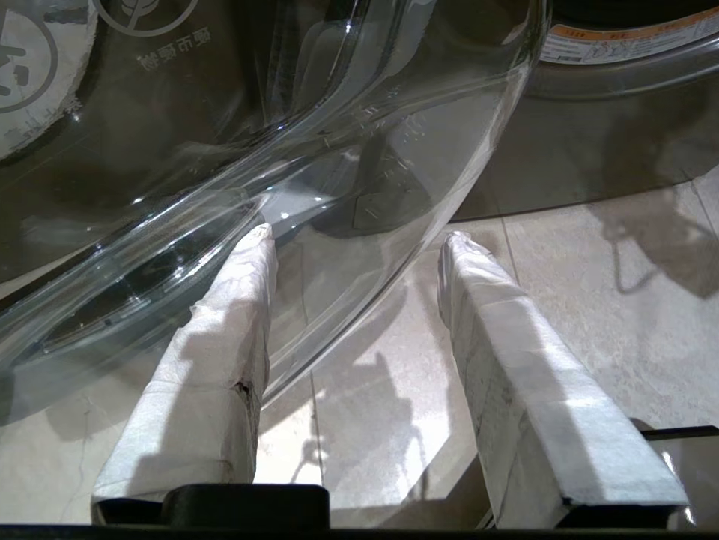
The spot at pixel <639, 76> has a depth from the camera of 54.8 cm.
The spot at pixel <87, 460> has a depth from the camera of 63.8 cm.
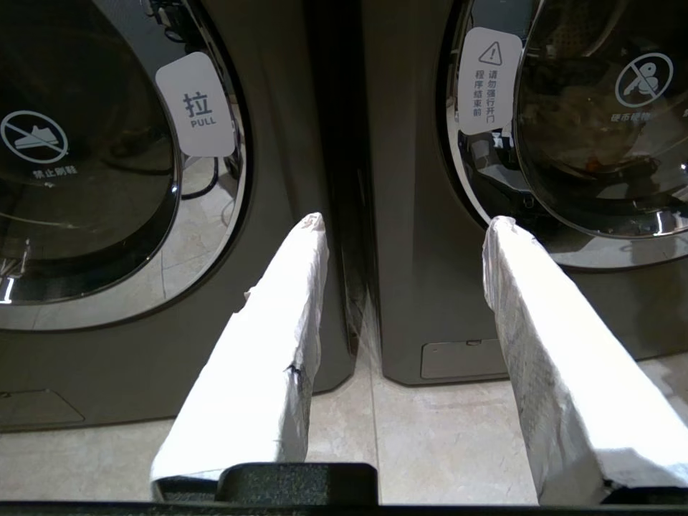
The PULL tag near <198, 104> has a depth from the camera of 42.6 cm.
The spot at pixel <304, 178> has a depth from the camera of 51.6 cm.
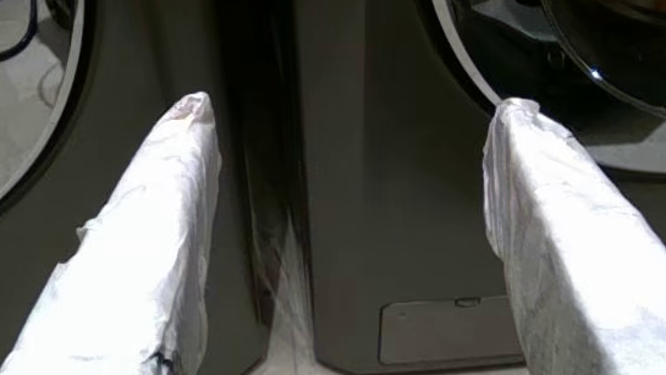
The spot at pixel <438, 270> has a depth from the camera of 72.6 cm.
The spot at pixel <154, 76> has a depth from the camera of 53.6 cm.
